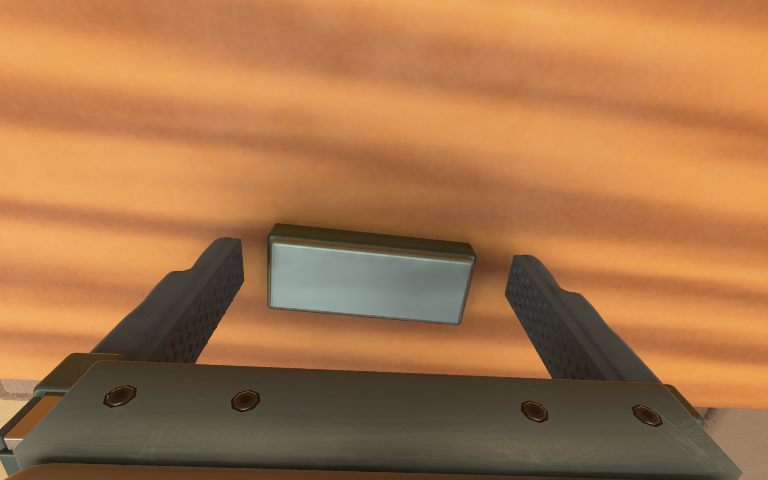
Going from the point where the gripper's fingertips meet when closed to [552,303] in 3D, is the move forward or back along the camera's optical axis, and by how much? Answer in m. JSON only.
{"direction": "back", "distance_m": 0.035}

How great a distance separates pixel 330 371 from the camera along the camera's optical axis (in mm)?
74

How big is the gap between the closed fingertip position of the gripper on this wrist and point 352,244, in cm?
1.4

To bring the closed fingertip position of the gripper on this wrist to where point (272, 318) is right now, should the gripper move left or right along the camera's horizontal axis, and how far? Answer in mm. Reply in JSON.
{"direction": "left", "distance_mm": 53}

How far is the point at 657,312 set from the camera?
198 mm

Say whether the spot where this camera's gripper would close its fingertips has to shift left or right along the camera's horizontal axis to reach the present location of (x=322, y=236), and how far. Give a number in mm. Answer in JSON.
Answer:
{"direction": "left", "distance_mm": 24}

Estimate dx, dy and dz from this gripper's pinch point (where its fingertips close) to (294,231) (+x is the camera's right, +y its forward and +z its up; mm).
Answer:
(-36, 2, 15)

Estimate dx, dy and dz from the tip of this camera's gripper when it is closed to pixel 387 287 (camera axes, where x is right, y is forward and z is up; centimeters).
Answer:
(0.4, 0.3, -0.9)

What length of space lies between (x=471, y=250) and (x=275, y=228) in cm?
8.5

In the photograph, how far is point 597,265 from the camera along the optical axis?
0.186 m

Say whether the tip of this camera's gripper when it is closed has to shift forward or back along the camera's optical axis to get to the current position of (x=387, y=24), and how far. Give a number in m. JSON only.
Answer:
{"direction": "back", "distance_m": 0.021}

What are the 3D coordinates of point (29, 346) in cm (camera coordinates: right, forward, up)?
(-18.0, 19.8, -5.4)

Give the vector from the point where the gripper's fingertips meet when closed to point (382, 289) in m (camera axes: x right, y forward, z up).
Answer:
(0.002, 0.003, -0.010)

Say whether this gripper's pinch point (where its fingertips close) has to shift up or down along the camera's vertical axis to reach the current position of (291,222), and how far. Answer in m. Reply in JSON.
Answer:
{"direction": "up", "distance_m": 0.019}

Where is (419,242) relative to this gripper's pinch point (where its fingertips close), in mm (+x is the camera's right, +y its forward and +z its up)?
(18, 8, 10)

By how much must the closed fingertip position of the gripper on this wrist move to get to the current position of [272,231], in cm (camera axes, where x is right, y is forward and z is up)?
(-4.4, 0.0, 1.5)

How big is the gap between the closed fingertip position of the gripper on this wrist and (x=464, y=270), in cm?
3.6

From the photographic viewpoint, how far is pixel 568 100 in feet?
0.509
